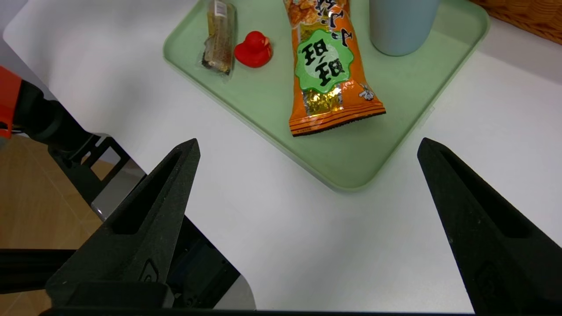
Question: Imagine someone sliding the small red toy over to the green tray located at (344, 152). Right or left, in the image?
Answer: right

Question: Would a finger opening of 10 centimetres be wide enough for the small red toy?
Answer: yes

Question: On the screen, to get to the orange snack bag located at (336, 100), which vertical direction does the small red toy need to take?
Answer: down

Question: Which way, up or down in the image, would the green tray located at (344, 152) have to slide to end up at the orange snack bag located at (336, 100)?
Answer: up

